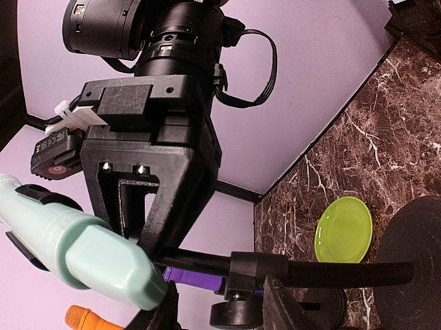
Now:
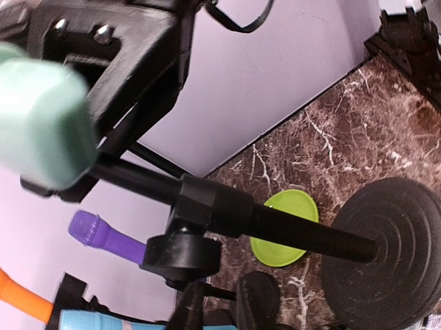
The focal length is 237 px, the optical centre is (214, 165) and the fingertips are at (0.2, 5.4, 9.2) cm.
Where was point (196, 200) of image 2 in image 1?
[242, 273]
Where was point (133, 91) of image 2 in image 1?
[178, 208]
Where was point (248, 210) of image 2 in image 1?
[284, 272]
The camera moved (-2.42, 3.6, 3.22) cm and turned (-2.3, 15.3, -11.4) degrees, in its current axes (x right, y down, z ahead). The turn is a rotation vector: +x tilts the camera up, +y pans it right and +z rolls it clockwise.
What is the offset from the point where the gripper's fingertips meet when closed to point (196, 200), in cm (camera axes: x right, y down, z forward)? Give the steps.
Match in image 1: (242, 273)
Lens distortion: too large to triangulate
Depth ≈ 8.9 cm
Right of the camera = (x - centre x) * depth / focal length = (196 - 214) * 8.9 / 237 = -0.7 cm
Down from the camera = (y - centre y) * depth / focal length = (200 - 165) * 8.9 / 237 = 1.3 cm
Offset = (right, down, depth) - fingertips = (-0.7, 1.3, 8.9) - (0.2, 5.4, 9.2) = (-0.9, -4.1, -0.3) cm
Would closing now pinch that exact spot? no
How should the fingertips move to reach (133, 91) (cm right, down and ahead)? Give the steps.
Match in image 1: (178, 208)
Lens distortion: small
Corrected for the turn = (178, 208) rotated by (2.3, -15.3, 11.4) degrees = (102, 186)
Disparity in y = 186 - 91 = 95 px
Pixels from centre = 186 - 165 = 21 px
Depth = (focal length * move down - pixels from centre * move ahead) / disparity = (237 * 3.6 - 21 * 3.22) / 95 = (853.2 - 67.62) / 95 = 785.58 / 95 = 8.3 cm
Right of the camera ≈ -3.1 cm
Down from the camera ≈ -2.8 cm
Offset = (right, down, depth) - fingertips = (-3.1, -2.8, 8.3) - (0.2, 5.4, 9.2) = (-3.3, -8.2, -0.9) cm
Would closing now pinch that exact spot? no
